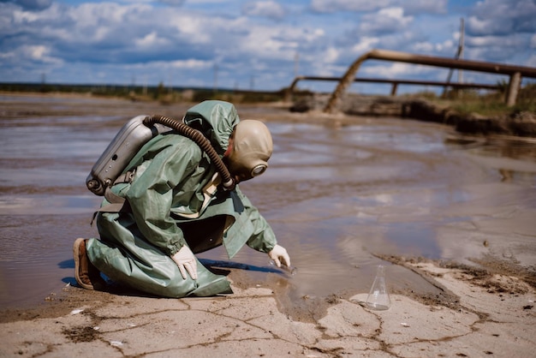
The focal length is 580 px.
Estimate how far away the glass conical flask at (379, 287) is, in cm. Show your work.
Endpoints: (383, 266), (369, 308)
Actual span: about 27.0 cm
Span in the image = sqrt((383 - 369)^2 + (308 - 266)^2) = 44 px
Distance = focal length * actual span / span in the image = 580 * 27.0 / 44 = 355.9 cm
